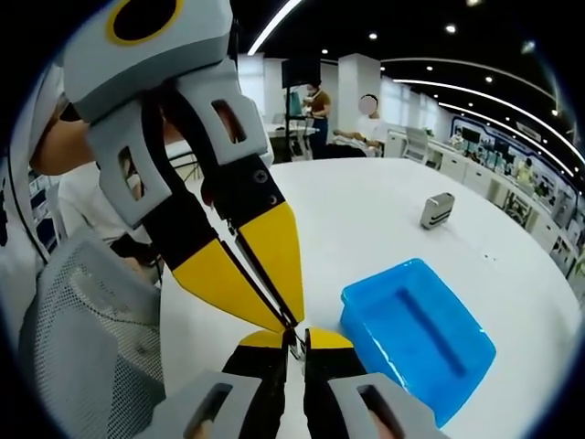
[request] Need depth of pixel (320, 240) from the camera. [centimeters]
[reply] 32.7cm
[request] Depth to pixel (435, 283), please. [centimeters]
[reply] 17.9cm
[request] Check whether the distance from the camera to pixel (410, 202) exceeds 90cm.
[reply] No
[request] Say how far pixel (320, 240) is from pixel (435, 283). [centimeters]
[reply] 19.9cm
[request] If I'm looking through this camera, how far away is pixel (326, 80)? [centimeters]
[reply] 348.4cm
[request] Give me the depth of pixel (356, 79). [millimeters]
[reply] 2700mm
